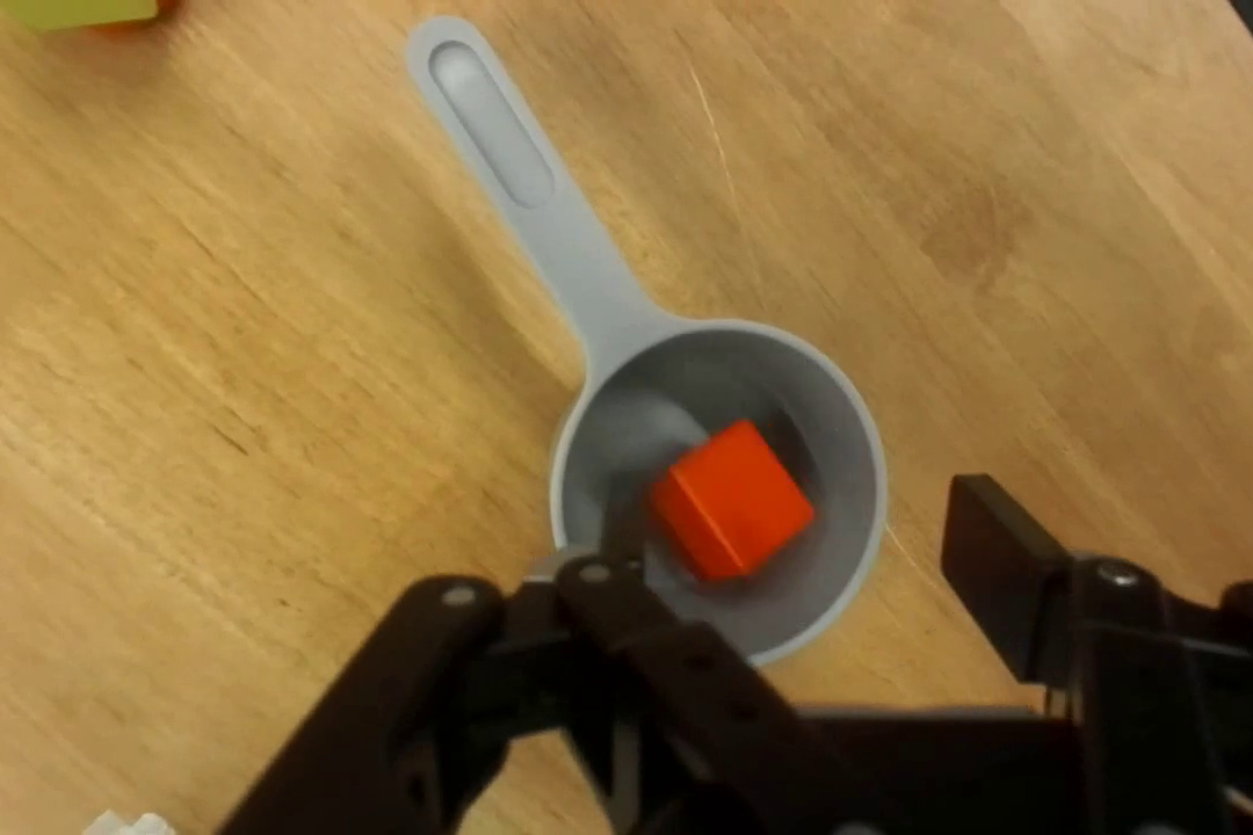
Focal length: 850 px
Give the 3D coordinates of the cup relative to the camera origin, in cm, with the axis convention x forward, y left, z up.
(24.7, -1.3, 1.4)
